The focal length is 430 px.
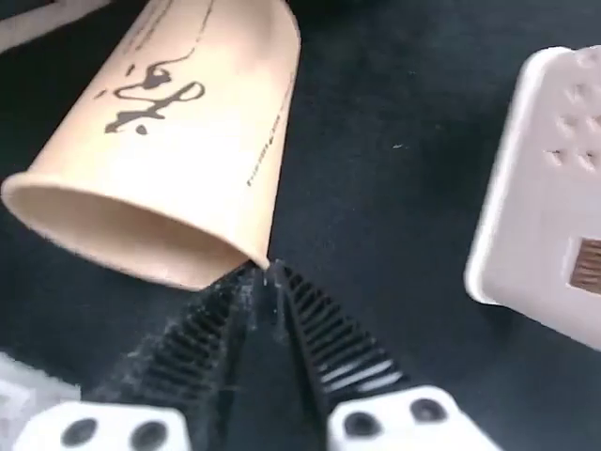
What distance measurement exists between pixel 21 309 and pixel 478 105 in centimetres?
24.4

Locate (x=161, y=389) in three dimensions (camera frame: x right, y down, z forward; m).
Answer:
(-0.027, 0.034, 0.087)

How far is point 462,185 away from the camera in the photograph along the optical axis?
241 millimetres

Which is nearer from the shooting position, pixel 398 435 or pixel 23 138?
pixel 398 435

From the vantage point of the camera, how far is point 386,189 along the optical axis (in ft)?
0.737

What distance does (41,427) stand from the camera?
75 mm

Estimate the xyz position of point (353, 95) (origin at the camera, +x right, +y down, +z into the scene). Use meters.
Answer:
(0.029, -0.062, 0.212)

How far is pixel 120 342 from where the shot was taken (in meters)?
0.189

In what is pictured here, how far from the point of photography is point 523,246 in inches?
8.74

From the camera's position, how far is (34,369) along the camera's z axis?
17.7 centimetres

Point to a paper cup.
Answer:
(178,142)

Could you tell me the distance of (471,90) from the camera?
0.773ft

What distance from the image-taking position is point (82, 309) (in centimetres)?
18.1

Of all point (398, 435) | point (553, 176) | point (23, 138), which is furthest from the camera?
point (553, 176)

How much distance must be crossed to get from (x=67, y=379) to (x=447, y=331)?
19.6cm

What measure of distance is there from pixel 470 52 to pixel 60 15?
0.197 m

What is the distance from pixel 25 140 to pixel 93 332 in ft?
0.272

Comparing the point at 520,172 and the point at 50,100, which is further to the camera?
the point at 520,172
